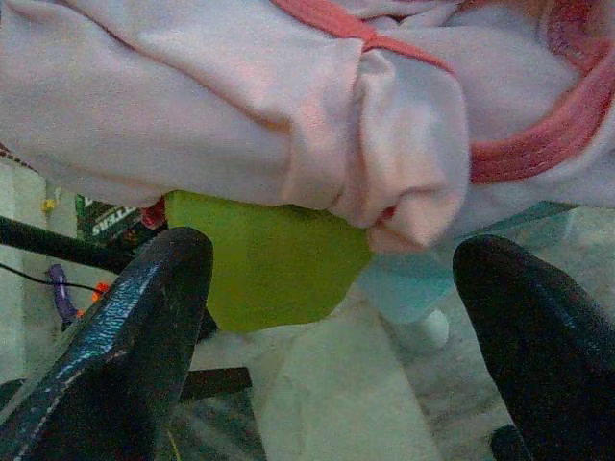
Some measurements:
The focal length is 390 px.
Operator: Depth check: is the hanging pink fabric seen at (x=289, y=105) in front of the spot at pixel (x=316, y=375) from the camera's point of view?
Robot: Yes
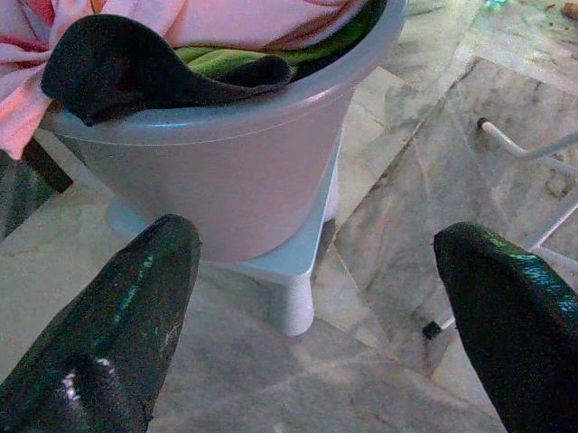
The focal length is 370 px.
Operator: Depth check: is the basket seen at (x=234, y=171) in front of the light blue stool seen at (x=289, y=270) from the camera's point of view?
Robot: Yes
